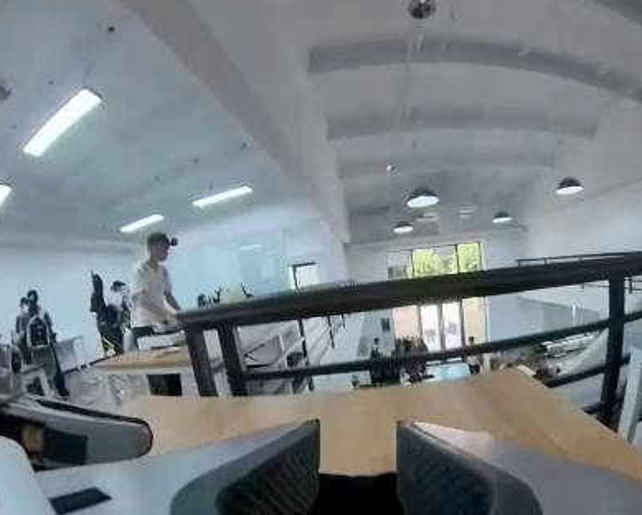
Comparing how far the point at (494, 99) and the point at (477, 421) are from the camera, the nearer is the point at (477, 421).
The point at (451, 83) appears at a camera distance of 3.08 m.
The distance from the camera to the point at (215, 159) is 4.65 m.
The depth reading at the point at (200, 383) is 0.78 m.
